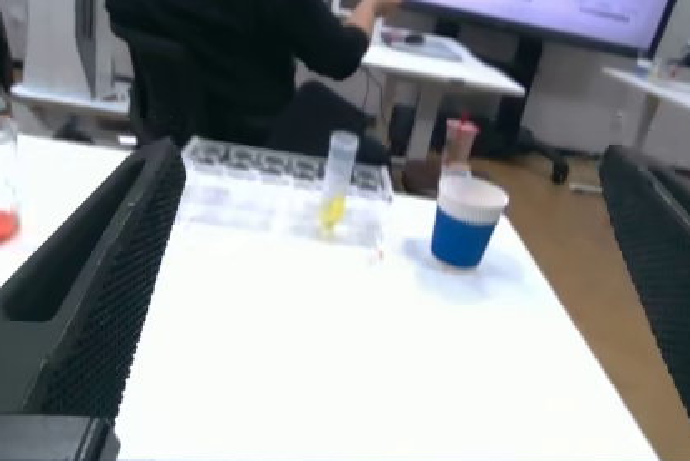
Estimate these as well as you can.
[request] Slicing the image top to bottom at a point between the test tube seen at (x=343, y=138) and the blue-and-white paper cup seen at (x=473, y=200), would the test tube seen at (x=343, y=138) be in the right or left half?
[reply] Left
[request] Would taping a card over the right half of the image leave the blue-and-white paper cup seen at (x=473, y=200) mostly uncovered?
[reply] No
